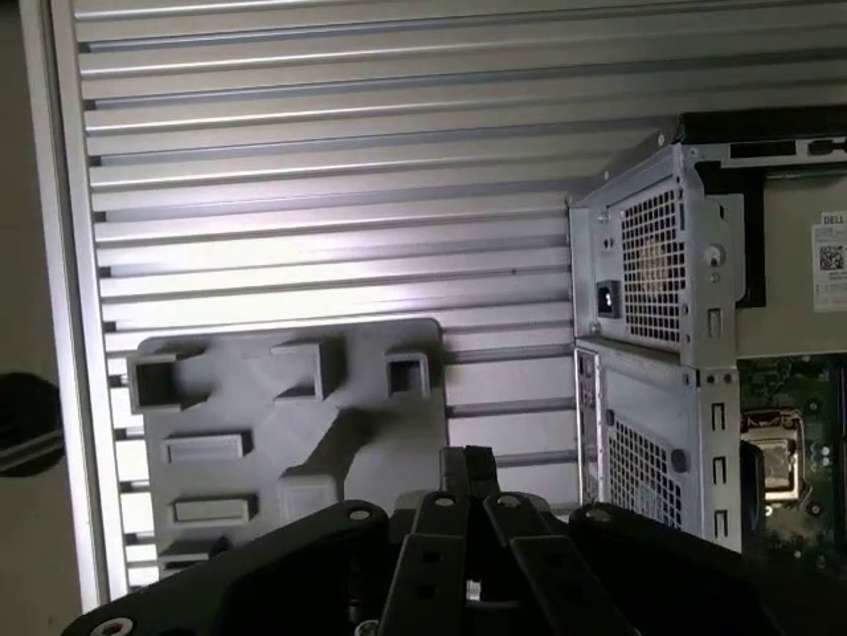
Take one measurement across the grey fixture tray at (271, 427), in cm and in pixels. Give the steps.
Actual span ≈ 21.5 cm
Opposite edges: (149, 456), (443, 404)
Span in the image = √((443 − 149)² + (456 − 404)²) = 299 px
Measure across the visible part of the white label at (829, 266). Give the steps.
Actual span ≈ 4.2 cm
Opposite edges: (829, 212), (829, 310)
Span in the image = 310 − 212 = 98 px
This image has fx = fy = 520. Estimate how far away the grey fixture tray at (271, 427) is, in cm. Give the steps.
Distance from the camera = focal length × actual span ÷ span in the image = 520 × 21.5 ÷ 299 = 37.4 cm
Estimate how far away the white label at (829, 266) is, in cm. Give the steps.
Distance from the camera = focal length × actual span ÷ span in the image = 520 × 4.2 ÷ 98 = 22.3 cm
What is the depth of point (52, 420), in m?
1.150
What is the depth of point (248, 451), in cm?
37.3
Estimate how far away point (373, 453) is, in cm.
37.5
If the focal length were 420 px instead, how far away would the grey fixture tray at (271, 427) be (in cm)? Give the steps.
Distance from the camera = focal length × actual span ÷ span in the image = 420 × 21.5 ÷ 299 = 30.2 cm
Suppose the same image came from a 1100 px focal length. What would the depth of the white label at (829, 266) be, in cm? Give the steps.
Distance from the camera = focal length × actual span ÷ span in the image = 1100 × 4.2 ÷ 98 = 47.1 cm
